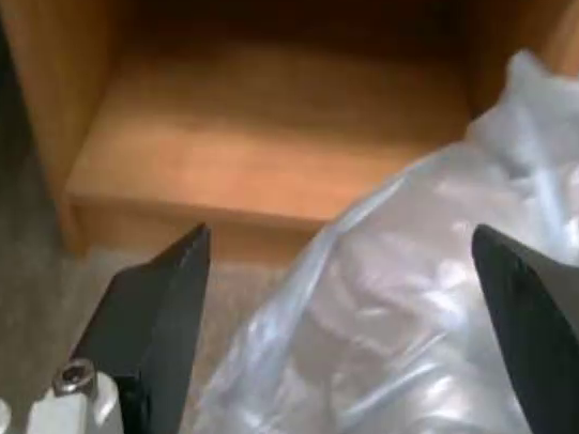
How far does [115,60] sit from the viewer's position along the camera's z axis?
0.530 m

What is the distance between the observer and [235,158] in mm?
481

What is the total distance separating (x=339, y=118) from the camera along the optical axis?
518 mm

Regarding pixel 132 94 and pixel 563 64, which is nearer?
pixel 563 64

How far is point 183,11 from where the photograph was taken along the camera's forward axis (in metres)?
0.594

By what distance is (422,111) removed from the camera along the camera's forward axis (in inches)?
20.88

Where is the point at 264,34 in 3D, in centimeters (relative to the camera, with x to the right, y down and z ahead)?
(-2.7, -15.0, 58.1)

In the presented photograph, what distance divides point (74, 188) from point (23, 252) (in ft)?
0.275

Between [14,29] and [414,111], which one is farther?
[414,111]

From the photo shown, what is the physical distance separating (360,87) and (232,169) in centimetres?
15.9

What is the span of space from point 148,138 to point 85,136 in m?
0.056

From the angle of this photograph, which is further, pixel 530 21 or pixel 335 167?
pixel 335 167

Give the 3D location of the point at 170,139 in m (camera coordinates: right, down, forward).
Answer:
(-0.110, -0.054, 0.487)

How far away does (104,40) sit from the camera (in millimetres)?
501

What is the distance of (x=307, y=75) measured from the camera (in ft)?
1.805

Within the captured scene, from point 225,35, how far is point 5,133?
24.4 centimetres

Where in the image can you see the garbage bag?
[423, 324]

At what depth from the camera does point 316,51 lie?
0.571 metres
